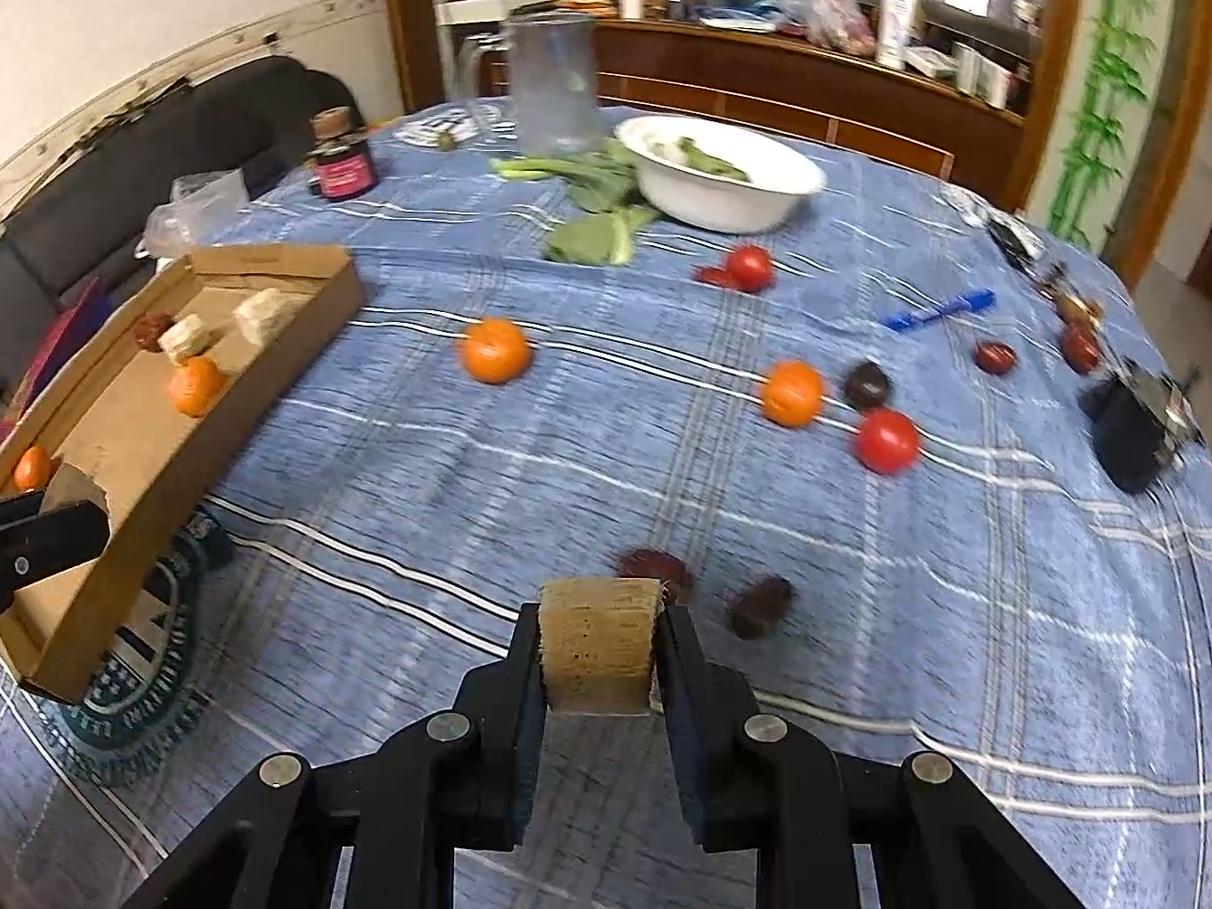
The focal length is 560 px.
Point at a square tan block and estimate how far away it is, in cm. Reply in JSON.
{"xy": [598, 643], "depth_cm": 10.4}
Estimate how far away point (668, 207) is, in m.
0.354
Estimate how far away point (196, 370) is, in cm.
24.9
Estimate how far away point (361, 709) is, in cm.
17.2
